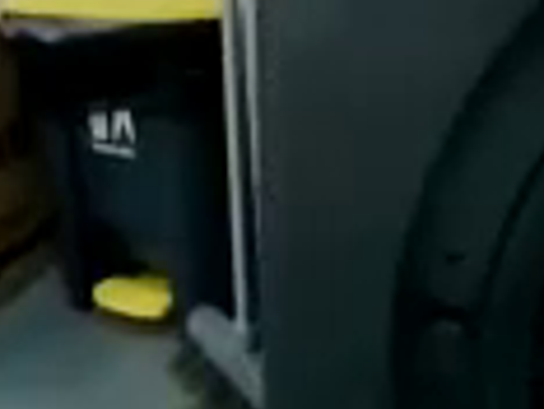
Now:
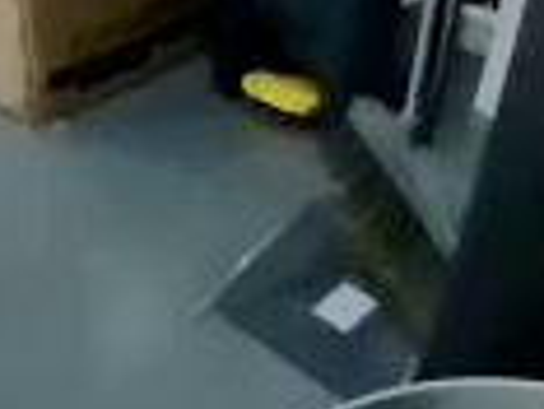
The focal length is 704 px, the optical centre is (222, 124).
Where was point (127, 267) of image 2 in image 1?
out of view
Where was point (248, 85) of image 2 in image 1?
[101, 295]
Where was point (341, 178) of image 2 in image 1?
[195, 391]
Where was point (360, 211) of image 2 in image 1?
out of view
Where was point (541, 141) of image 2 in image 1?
[313, 408]
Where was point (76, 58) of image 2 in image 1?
out of view
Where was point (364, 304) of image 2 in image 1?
out of view
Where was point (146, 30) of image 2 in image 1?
out of view
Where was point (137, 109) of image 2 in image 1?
out of view
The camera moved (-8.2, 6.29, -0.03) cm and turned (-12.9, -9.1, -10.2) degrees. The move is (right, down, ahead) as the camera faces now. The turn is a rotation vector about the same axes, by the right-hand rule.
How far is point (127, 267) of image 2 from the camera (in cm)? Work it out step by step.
Same point in image 1: out of view, so can't triangulate
Estimated depth ≈ 81.6 cm
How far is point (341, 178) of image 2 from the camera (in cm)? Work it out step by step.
Same point in image 1: (195, 391)
Lens distortion: too large to triangulate
Estimated depth ≈ 80.0 cm
